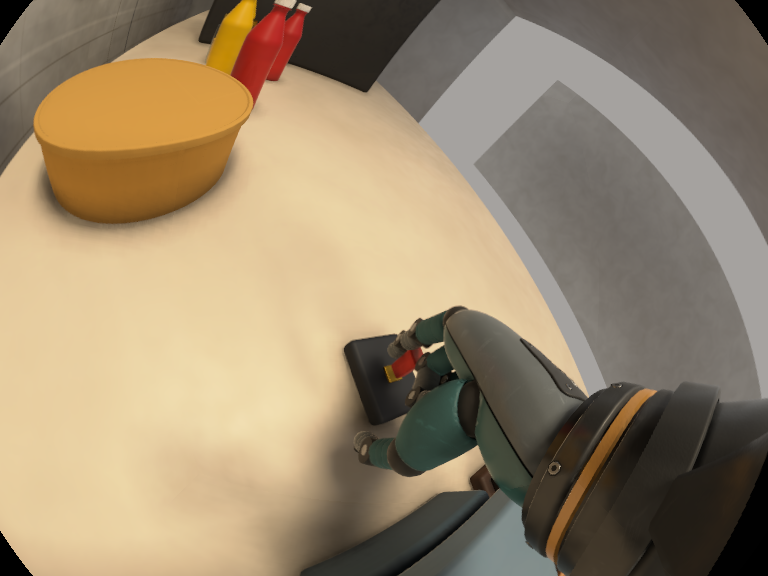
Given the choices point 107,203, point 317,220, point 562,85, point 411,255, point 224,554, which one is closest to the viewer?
point 224,554

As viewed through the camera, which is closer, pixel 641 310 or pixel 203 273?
pixel 203 273

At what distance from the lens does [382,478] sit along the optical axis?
19.7 cm

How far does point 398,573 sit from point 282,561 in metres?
0.083

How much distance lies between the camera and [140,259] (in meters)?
0.171

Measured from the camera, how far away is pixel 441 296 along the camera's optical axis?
0.392 meters

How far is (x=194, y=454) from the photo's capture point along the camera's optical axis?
0.130 metres

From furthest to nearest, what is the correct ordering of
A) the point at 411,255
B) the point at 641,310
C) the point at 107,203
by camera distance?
1. the point at 641,310
2. the point at 411,255
3. the point at 107,203

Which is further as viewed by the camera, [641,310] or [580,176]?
[580,176]

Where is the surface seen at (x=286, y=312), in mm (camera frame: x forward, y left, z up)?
(238, 89, -22)

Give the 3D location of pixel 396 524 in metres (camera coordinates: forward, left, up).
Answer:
(0.166, -0.010, -0.195)

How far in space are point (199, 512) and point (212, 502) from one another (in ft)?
0.043

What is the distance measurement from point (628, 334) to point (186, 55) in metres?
6.243

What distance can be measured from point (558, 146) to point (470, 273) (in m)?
6.233

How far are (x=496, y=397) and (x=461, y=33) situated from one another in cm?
515.8

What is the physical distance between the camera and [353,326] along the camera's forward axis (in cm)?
27.4

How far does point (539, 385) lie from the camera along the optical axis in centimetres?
7.3

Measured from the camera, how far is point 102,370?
11.4 cm

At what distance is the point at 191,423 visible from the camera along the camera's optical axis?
0.141m

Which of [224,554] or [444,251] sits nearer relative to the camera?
[224,554]

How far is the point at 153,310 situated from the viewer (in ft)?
0.533

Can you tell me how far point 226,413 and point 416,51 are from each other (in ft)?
15.915

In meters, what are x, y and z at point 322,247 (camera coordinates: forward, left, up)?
(0.309, 0.071, 0.047)
